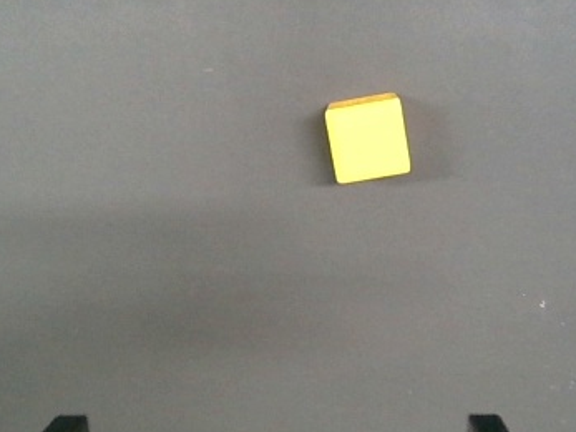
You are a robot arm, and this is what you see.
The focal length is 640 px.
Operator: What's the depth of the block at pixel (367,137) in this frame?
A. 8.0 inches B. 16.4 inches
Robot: B
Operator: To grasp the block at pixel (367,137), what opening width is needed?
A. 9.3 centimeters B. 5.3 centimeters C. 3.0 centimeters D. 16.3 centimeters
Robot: B
